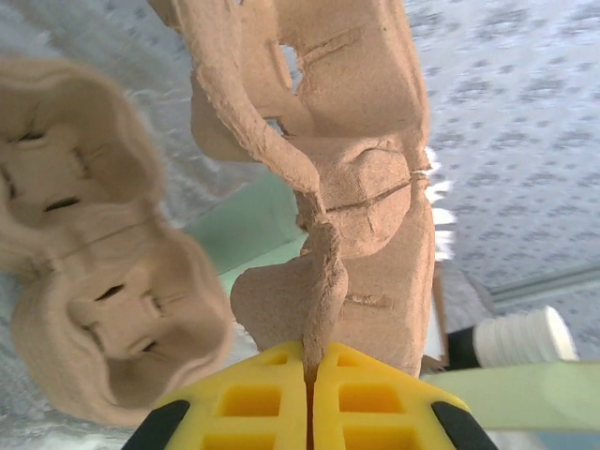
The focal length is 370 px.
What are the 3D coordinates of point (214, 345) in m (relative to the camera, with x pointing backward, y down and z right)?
(-0.250, 0.082, -0.062)

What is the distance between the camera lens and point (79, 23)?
1.235ft

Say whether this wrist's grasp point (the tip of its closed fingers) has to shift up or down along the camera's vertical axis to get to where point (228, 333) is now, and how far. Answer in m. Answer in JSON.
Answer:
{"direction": "down", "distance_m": 0.040}

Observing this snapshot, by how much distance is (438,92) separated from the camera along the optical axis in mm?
475

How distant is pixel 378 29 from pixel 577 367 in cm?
39.0

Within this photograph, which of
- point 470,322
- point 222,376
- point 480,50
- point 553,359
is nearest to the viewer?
point 222,376

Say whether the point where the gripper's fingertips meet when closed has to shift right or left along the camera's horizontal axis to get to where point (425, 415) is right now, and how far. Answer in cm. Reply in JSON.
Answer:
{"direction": "right", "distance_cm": 1.8}

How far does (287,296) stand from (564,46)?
48.7 cm

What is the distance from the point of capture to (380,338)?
0.114m

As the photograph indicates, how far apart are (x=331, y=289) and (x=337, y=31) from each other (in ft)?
0.311

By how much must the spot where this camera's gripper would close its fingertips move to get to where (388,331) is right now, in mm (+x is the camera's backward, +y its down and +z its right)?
(-22, -2, 25)

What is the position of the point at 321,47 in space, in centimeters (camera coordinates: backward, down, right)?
(-13.1, -6.4, 0.6)

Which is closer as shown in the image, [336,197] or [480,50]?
[336,197]

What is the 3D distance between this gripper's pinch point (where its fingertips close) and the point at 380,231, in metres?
0.040

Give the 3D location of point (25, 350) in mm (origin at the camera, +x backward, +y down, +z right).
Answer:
(-203, 70, -156)

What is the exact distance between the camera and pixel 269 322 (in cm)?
10.8

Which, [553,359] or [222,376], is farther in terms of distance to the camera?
[553,359]

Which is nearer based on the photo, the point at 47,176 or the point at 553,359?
the point at 47,176

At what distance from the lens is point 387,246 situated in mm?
119

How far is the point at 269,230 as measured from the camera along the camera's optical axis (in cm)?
28.2

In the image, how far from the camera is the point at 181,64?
459 mm

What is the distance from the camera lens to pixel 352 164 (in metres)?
0.095

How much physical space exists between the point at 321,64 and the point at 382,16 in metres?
0.026

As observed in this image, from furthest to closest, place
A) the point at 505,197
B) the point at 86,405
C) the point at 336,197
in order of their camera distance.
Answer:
the point at 505,197
the point at 86,405
the point at 336,197

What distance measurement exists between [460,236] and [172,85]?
60.5 centimetres

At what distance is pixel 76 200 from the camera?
0.238 m

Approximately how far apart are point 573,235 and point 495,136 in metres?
0.354
